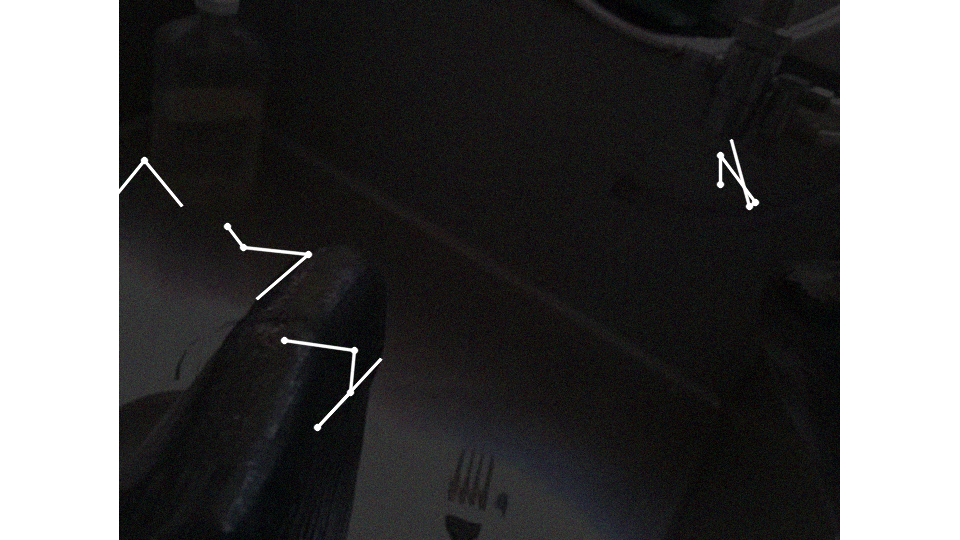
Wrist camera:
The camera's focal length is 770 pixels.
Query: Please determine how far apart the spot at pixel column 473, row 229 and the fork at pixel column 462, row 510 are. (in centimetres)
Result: 24.7
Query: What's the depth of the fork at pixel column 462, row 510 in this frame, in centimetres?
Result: 44.3
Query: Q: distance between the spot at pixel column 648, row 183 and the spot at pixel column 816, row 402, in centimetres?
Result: 44.7
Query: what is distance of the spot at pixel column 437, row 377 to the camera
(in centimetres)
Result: 52.3
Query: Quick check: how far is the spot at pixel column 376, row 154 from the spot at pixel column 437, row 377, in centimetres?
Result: 21.3
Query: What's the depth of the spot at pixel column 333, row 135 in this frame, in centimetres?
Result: 65.0
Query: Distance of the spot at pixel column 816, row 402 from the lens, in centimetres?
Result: 8.7
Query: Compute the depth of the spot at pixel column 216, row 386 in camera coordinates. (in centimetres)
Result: 6.5
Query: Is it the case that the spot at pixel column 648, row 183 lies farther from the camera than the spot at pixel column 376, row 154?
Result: no
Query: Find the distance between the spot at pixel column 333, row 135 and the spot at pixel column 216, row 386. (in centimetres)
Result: 60.8
